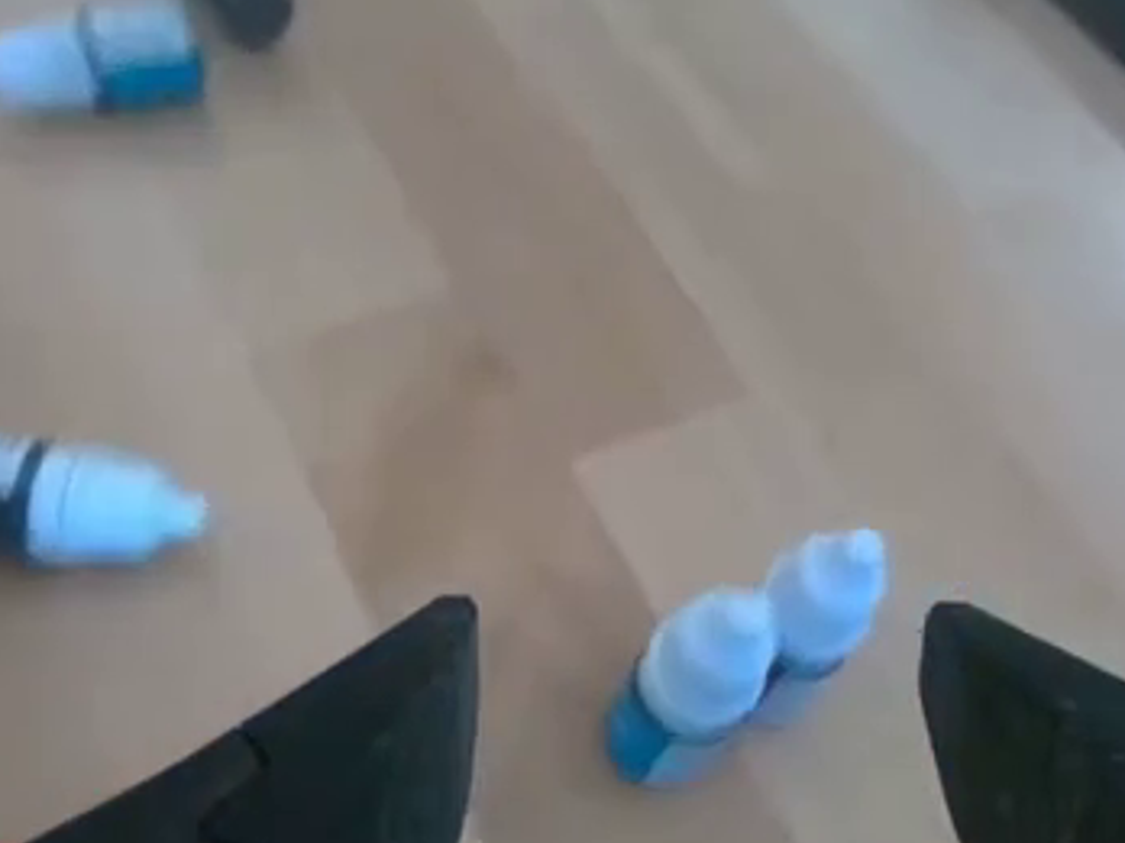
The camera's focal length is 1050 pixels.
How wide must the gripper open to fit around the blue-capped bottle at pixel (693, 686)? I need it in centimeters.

Roughly 1.8 centimetres.

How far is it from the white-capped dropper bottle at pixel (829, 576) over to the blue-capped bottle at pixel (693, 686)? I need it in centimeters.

Roughly 2.9 centimetres.

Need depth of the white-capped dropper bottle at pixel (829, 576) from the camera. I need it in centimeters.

Roughly 16.7 centimetres.

